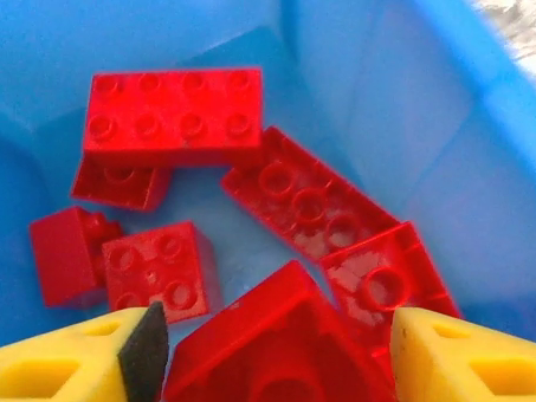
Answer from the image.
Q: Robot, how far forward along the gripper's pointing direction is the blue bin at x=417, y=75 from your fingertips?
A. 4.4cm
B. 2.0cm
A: A
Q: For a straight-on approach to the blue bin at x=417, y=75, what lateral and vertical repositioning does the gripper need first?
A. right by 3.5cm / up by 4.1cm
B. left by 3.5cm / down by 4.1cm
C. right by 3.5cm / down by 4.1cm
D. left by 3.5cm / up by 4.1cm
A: A
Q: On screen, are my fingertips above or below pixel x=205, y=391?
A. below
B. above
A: B
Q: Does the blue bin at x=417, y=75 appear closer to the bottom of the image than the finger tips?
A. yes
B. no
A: B
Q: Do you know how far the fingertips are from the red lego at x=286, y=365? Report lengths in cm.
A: 0.8cm
